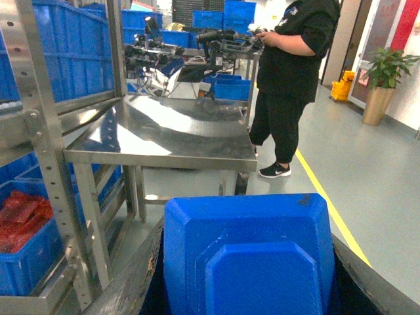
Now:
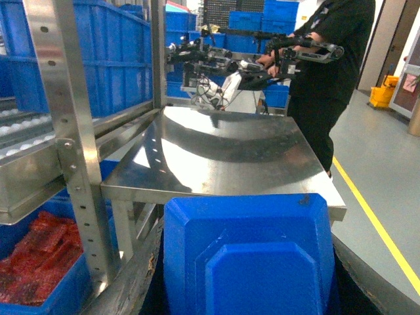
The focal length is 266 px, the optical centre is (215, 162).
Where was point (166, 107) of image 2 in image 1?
[126, 95]
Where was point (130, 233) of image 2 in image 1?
[91, 194]
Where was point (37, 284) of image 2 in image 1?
[12, 245]
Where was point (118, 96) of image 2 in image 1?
[80, 84]
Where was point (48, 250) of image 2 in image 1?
[21, 221]
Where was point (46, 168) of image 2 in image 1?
[16, 133]
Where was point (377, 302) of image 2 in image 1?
on the gripper
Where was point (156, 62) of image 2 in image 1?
[115, 55]
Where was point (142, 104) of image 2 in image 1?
[103, 92]
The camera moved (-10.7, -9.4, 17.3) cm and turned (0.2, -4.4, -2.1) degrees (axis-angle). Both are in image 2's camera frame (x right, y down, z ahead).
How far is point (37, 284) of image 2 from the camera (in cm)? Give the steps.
Same point in image 1: (12, 245)
Lens distortion: small
Without the rotation = (12, 245) rotated by (-0.2, 4.4, 2.1) degrees = (40, 235)
Disparity in y = 235 - 284 = -49 px
Pixels from centre = 235 - 162 = 73 px
Depth = (focal length * move down - pixels from centre * move ahead) / disparity = (266 * (-9.4) - 73 * 17.3) / (-49) = (-2500.4 - 1262.9) / (-49) = -3763.3 / (-49) = 76.8 cm
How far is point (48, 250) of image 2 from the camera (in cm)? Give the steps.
Same point in image 1: (21, 221)
Lens distortion: small
Without the rotation = (21, 221) rotated by (-0.2, 4.4, 2.1) degrees = (49, 213)
Disparity in y = 213 - 250 = -37 px
Pixels from centre = 213 - 162 = 51 px
Depth = (focal length * move down - pixels from centre * move ahead) / disparity = (266 * (-9.4) - 51 * 17.3) / (-37) = (-2500.4 - 882.3) / (-37) = -3382.7 / (-37) = 91.4 cm
